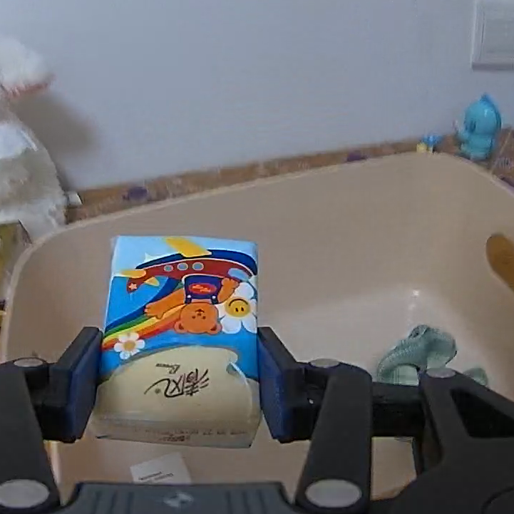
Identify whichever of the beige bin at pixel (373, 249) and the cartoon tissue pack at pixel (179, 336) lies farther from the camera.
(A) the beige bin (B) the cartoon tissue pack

A

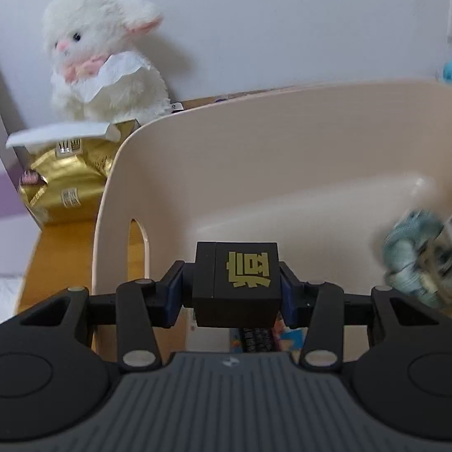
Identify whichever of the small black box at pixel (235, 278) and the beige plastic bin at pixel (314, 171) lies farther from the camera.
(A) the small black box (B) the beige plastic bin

B

